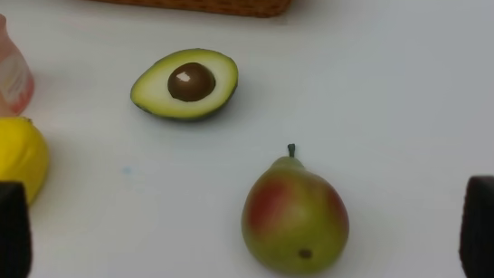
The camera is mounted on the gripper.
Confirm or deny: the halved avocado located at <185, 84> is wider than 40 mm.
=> Yes.
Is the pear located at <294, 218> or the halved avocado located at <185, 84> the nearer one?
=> The pear.
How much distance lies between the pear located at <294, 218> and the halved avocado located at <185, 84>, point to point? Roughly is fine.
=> ~15 cm.
